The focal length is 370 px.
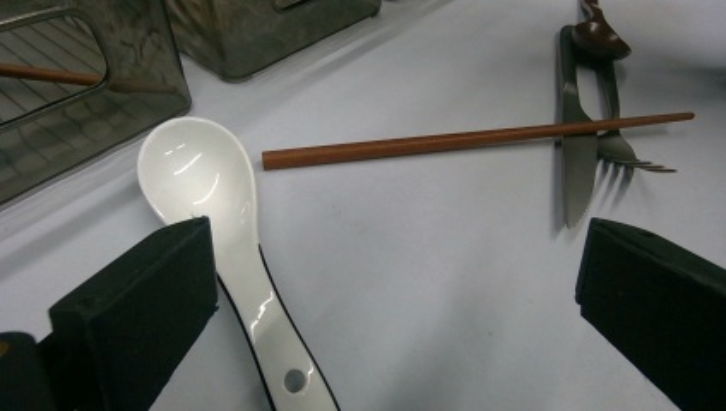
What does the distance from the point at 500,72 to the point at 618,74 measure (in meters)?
0.094

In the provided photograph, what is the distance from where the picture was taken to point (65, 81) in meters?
0.199

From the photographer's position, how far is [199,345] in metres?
0.123

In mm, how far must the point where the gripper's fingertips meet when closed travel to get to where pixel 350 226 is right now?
49

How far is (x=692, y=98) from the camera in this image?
26.0cm

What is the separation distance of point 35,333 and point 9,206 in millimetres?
62

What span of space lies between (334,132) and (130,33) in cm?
9.8

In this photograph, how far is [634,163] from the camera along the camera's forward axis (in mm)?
198

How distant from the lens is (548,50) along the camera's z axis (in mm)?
286

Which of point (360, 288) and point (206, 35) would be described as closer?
point (360, 288)

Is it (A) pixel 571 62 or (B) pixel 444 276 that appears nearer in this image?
(B) pixel 444 276

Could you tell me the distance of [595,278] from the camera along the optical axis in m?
0.077

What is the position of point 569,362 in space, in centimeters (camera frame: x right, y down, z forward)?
(7.4, 5.6, 13.3)

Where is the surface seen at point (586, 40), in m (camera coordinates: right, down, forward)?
(0.157, -0.116, 0.259)

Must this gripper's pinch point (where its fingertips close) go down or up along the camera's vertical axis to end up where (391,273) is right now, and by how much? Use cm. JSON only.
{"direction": "down", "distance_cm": 1.9}

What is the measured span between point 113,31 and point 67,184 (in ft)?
0.221

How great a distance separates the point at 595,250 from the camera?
0.078m

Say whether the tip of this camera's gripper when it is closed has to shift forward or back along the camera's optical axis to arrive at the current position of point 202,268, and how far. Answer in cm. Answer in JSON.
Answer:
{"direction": "back", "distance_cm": 3.4}

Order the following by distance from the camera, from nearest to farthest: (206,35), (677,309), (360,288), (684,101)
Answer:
(677,309) < (360,288) < (206,35) < (684,101)

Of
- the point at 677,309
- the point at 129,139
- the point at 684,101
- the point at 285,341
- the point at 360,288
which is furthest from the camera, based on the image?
the point at 684,101

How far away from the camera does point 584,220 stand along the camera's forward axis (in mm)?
177

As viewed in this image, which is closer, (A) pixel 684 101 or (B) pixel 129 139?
(B) pixel 129 139

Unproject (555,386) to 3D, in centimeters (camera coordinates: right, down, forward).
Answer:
(6.6, 6.2, 12.7)

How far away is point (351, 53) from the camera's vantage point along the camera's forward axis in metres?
0.249

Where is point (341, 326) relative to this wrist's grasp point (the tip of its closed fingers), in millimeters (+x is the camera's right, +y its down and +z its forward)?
(-17, 35, 19)

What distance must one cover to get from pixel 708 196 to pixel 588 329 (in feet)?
0.407

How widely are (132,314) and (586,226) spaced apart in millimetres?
179
